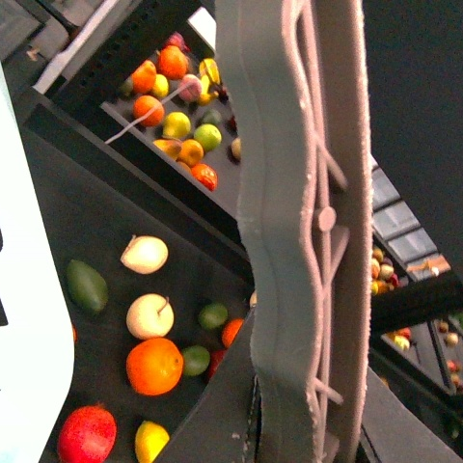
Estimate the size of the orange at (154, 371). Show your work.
True span ≈ 8.7 cm
Opposite edges: (154, 338), (154, 394)
Apparent span = 394 - 338 = 56 px
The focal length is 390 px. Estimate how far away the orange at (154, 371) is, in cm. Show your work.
Distance = focal length * true span / apparent span = 390 * 8.7 / 56 = 60.6 cm
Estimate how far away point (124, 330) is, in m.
0.645
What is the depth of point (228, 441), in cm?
6.1
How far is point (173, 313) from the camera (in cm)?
71.2
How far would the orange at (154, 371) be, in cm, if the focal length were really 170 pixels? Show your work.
Distance = focal length * true span / apparent span = 170 * 8.7 / 56 = 26.4 cm
